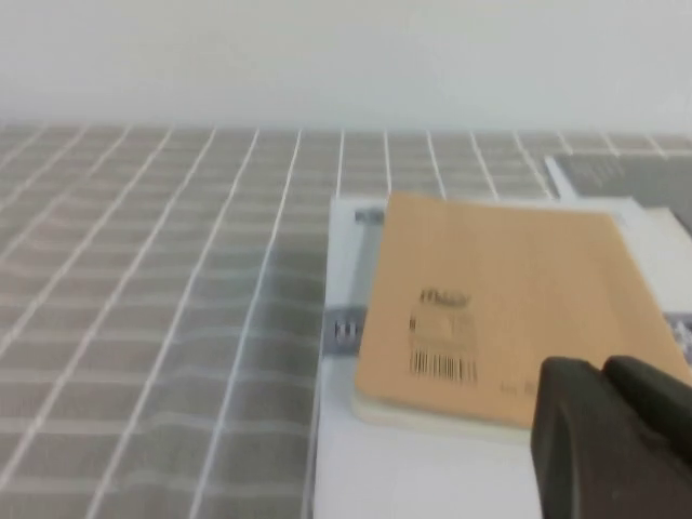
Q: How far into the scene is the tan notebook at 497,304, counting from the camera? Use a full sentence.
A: Seen from the camera, the tan notebook at 497,304 lies at a depth of 325 mm.
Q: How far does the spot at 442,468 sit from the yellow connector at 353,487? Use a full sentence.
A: I can't tell, because I don't see any yellow connector.
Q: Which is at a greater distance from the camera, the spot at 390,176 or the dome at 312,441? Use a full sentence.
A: No dome in view, so I can't say.
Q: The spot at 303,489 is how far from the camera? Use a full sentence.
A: The estimated depth of the spot at 303,489 from the camera is 298 mm.
